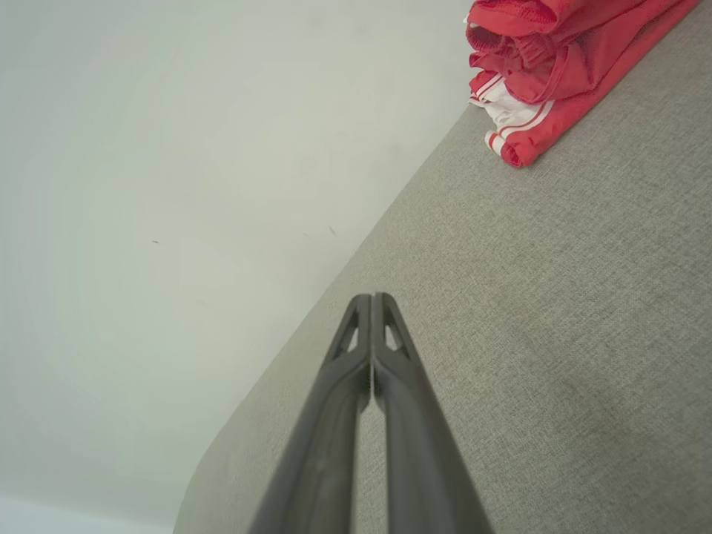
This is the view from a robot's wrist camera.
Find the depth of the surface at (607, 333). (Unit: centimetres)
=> About 15.4 cm.
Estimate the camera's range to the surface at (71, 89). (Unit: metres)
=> About 0.562 m.
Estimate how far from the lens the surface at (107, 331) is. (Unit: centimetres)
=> About 73.5 cm.
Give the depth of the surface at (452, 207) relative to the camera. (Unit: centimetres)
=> About 33.5 cm.
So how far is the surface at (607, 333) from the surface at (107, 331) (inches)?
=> About 33.1 in.
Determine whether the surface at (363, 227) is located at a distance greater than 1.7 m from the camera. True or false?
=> False.
